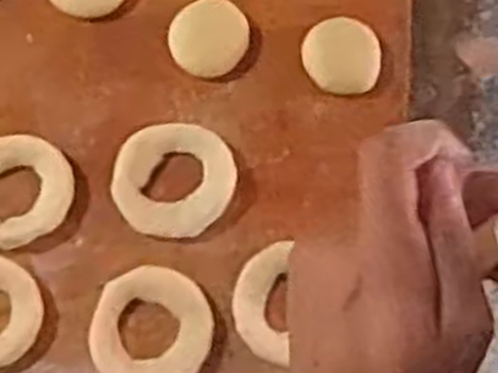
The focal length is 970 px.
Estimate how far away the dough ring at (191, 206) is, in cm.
53.2
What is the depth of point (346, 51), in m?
0.552
